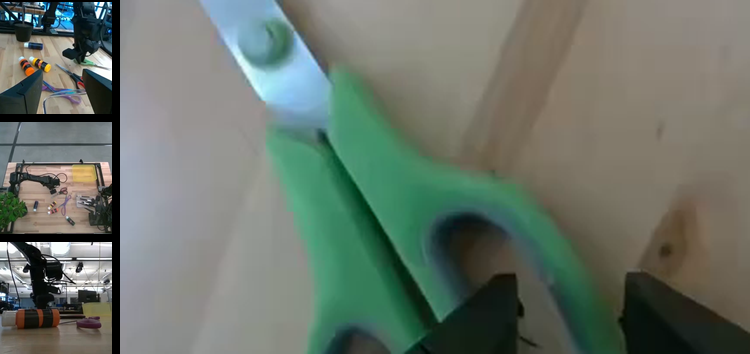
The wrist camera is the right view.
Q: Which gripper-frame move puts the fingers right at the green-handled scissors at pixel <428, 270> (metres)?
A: left 0.029, up 0.002 and forward 0.007
